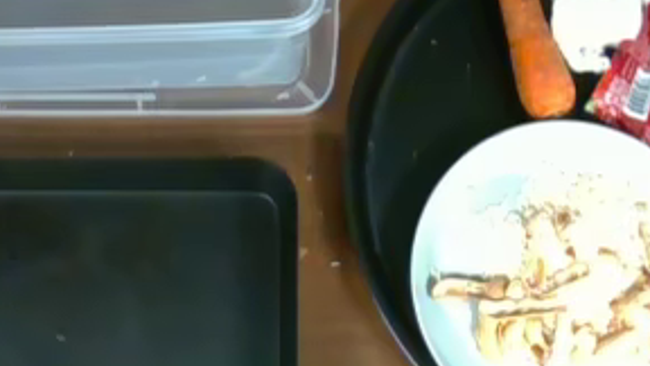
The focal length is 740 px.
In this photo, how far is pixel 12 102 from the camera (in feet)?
1.425

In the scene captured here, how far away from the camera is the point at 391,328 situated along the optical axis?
40.3cm

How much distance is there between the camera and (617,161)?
43.7 centimetres

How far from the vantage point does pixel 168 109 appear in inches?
17.66

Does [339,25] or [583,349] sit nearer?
[583,349]

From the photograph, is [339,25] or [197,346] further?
[339,25]

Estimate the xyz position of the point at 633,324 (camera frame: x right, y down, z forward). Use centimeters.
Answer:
(17.5, 8.0, 40.8)

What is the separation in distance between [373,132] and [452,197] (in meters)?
0.063

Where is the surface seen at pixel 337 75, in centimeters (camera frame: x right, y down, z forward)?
(0.7, -6.5, 46.4)

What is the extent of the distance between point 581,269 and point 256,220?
190mm

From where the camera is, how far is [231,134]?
0.449 metres

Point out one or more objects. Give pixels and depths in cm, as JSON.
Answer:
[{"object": "white tissue", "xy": [594, 3], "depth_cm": 44.9}, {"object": "shallow black tray", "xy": [32, 337], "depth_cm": 40.9}, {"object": "pale plate", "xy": [504, 177], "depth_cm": 43.7}]

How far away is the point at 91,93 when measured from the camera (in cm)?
43.3

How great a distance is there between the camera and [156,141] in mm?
446

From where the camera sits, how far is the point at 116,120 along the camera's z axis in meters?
0.448

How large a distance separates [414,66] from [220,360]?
0.704 ft

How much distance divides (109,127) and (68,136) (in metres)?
0.025
